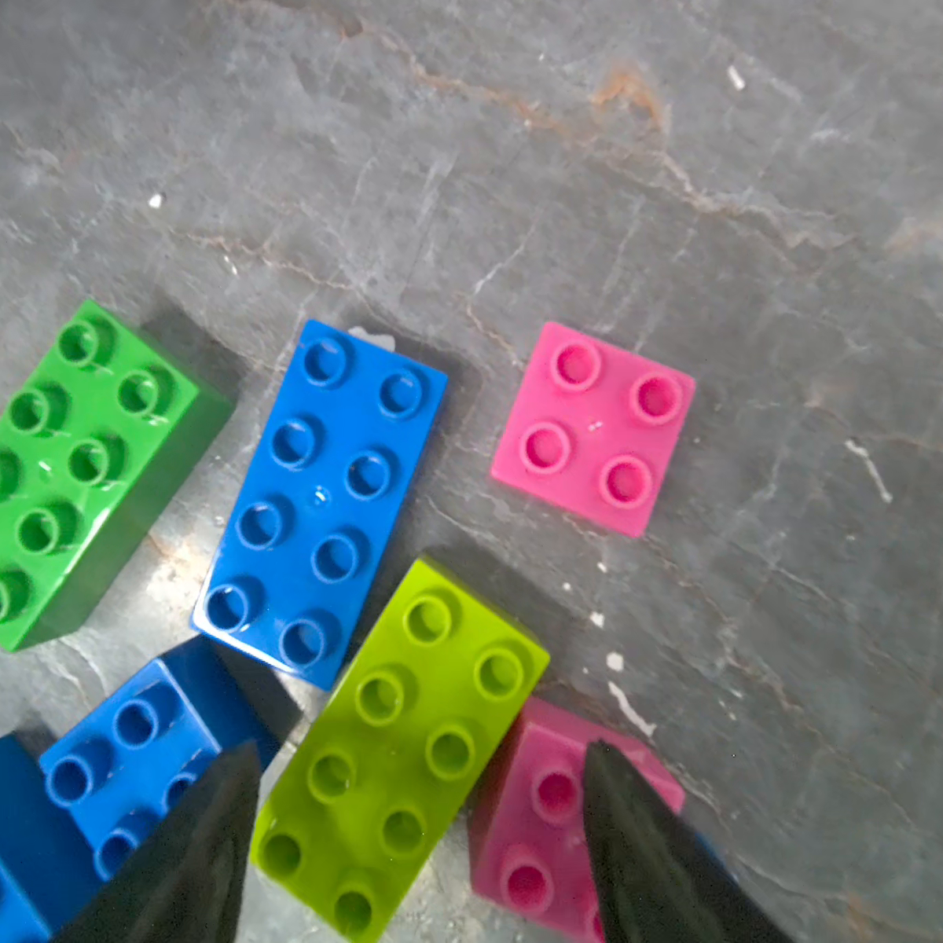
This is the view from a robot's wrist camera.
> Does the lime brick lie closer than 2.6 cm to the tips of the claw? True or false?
True
